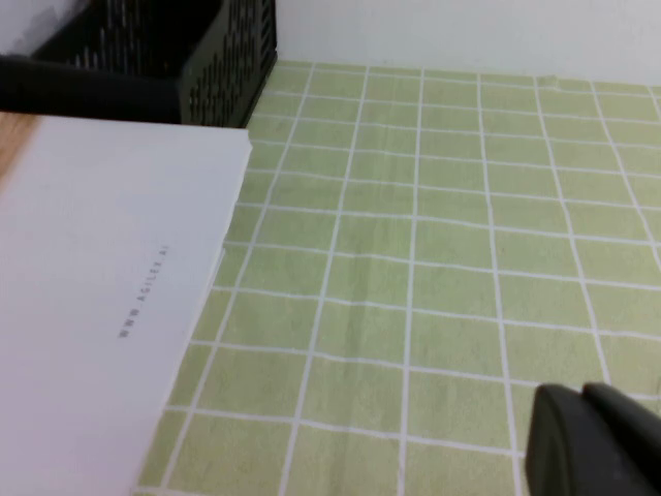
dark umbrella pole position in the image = Not in frame.
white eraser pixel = Not in frame.
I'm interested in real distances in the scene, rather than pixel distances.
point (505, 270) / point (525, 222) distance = 5 cm.
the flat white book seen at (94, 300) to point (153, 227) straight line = 4 cm.
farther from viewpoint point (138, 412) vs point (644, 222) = Point (644, 222).
